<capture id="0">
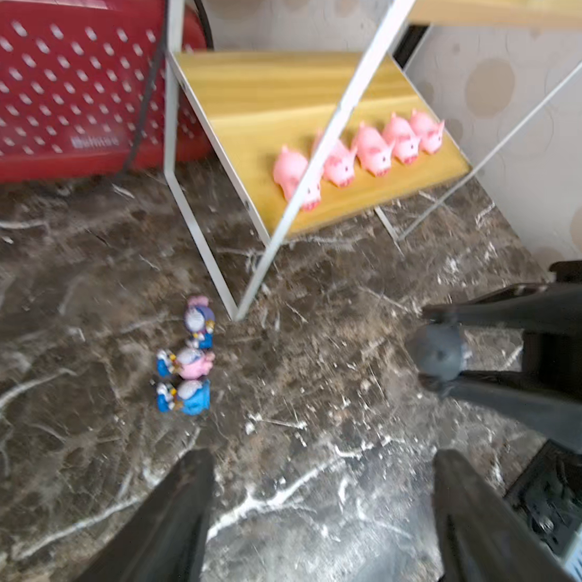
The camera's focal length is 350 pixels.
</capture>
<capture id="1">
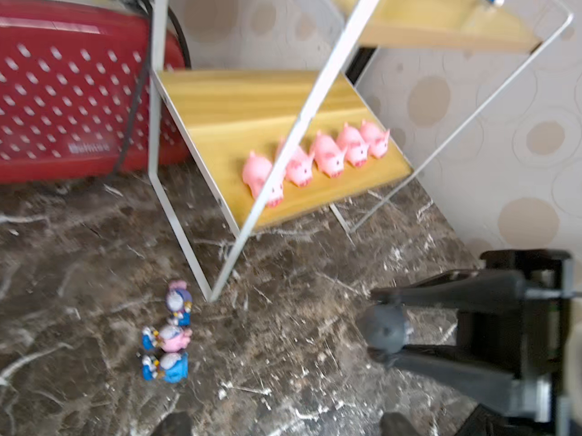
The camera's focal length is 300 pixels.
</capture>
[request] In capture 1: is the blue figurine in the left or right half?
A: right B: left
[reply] B
